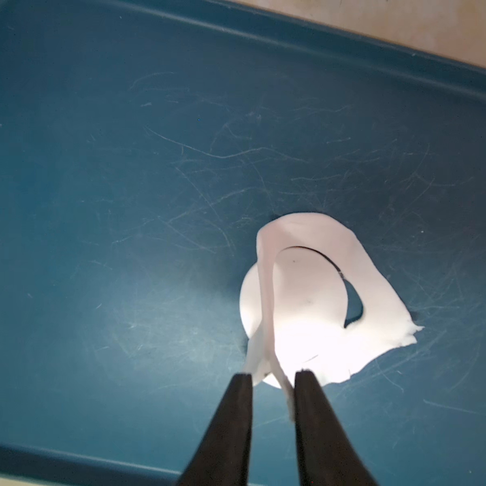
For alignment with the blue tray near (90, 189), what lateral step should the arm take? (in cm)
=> Just about 10.4cm to the left.
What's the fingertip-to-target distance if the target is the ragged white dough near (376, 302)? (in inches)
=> Looks like 3.7in.
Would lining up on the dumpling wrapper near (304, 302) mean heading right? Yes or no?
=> yes
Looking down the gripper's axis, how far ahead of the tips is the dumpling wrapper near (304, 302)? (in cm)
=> I'd say 6.5cm.
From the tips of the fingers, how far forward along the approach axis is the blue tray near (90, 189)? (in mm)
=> Roughly 86mm ahead of the tips.
